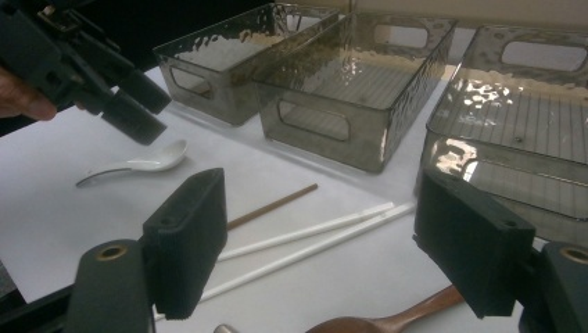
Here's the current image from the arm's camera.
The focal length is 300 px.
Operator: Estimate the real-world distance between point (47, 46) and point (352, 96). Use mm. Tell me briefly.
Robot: Looks like 333 millimetres.
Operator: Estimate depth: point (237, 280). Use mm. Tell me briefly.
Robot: Somewhere near 236 millimetres.
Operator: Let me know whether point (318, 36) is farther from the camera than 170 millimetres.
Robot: Yes
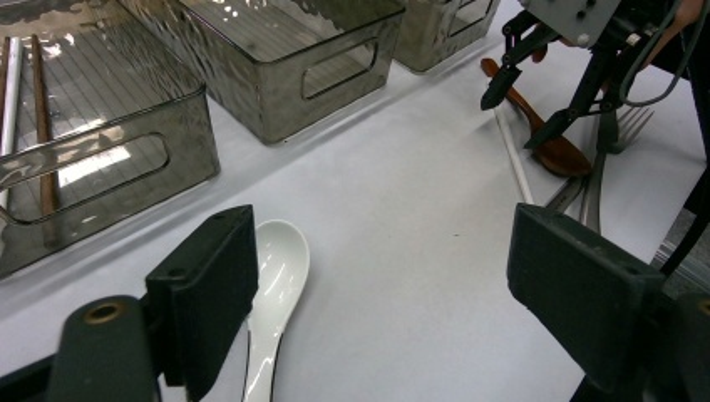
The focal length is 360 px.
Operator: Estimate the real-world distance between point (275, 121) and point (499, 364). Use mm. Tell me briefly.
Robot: Looks like 224 millimetres.
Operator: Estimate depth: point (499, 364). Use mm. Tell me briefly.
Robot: Somewhere near 214 millimetres.
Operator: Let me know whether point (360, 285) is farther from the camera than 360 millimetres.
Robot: No
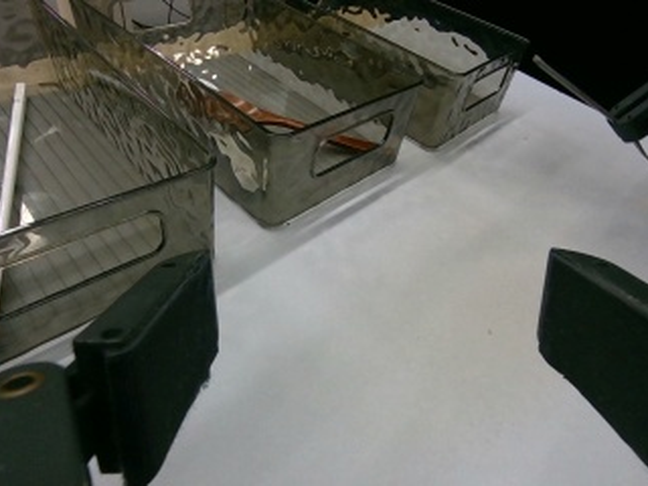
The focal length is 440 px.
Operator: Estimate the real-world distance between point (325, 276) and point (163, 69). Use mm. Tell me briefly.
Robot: Looks like 180 millimetres.
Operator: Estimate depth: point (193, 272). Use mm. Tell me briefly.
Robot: Somewhere near 89 millimetres.
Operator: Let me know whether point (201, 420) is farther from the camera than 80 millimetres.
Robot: Yes
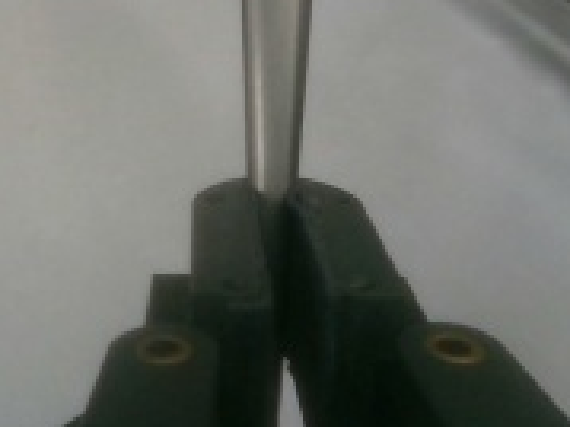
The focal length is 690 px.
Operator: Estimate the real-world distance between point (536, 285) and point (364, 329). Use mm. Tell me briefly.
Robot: Looks like 126 millimetres.
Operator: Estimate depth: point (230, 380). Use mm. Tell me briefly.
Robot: Somewhere near 77 millimetres.
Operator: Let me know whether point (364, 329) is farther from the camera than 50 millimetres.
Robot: Yes
